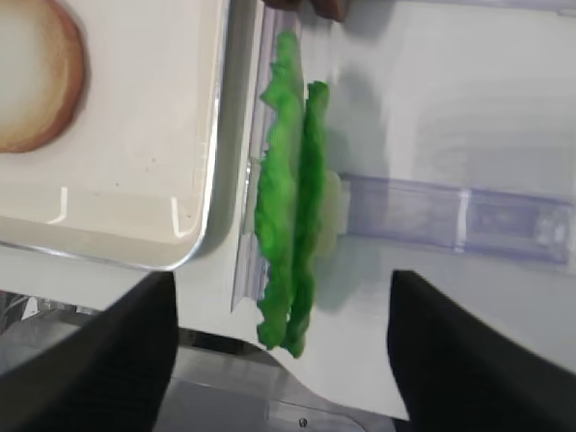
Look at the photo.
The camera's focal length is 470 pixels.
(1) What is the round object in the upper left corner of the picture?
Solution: It looks like a bun or a slice of bread, pale with a browned edge.
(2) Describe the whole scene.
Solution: A wavy green item that looks like toy lettuce lies on a pale surface with clear plastic pieces around it. To the left is a cream-coloured tray holding a round, bread-like object, and part of something brown shows at the top. Two dark, blurry gripper fingers reach in from the bottom.
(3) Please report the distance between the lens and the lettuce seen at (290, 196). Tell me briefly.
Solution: 13.9 cm.
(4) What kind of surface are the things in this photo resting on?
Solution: They are on a smooth, pale surface with clear plastic dividers or edges.
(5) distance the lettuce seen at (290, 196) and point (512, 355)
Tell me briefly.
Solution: About 7.5 cm.
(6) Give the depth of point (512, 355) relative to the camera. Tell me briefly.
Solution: About 8.0 cm.
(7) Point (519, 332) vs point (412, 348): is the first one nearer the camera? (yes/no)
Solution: No
